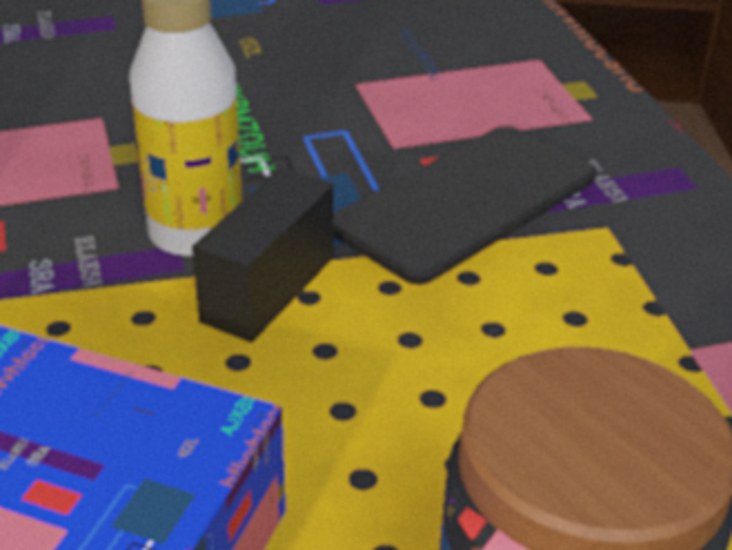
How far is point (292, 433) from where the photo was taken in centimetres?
47.2

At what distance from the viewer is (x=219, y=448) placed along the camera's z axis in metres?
0.39

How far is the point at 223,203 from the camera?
0.56 m

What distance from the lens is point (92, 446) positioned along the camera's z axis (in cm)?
38.5

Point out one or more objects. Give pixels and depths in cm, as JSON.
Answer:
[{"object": "bottle", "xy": [183, 116], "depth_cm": 52.3}]

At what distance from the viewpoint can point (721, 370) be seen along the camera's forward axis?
1.674 feet

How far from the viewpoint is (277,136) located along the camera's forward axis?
2.171ft

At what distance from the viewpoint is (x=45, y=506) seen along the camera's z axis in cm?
36.3
